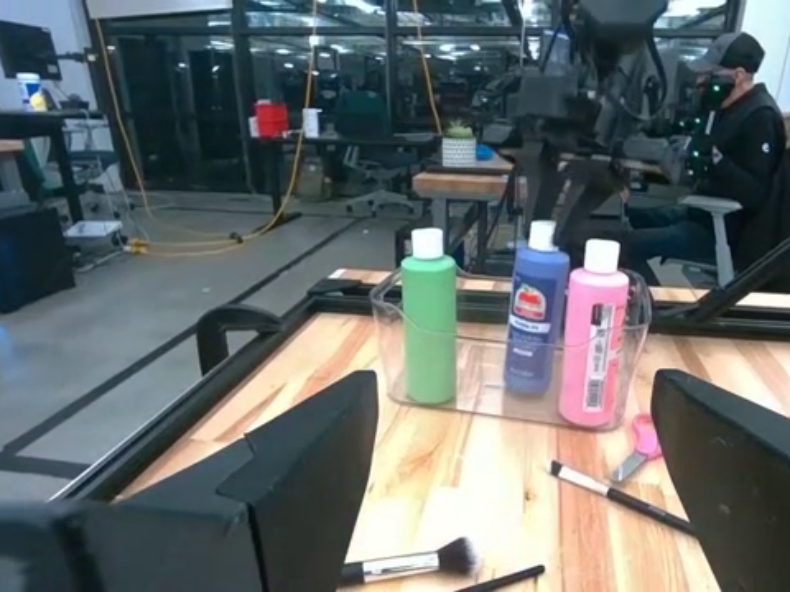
Q1. Does reaching the blue bottle @ (534, 316) mean moving the hand left or right?
(1) left
(2) right
A1. 2

Q2. how far away is the blue bottle @ (534, 316) from the camera in this shot
(1) 5.2cm
(2) 23.2cm
(3) 49.2cm
(4) 11.0cm
A2. 3

